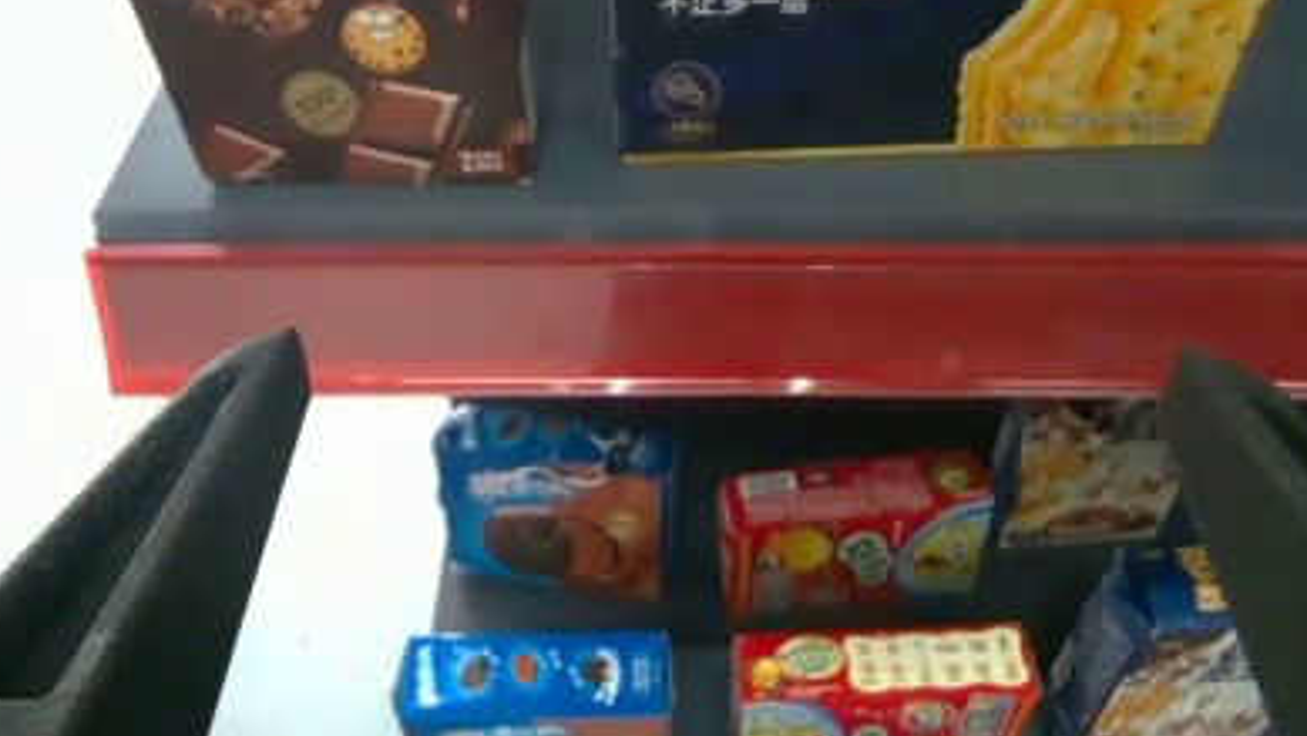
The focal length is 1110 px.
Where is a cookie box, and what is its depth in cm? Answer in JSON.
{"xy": [902, 697], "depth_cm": 53.1}
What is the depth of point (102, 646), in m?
0.085
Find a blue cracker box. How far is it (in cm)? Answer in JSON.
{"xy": [535, 714], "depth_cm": 52.6}
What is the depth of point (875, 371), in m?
0.292
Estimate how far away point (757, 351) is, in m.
0.288
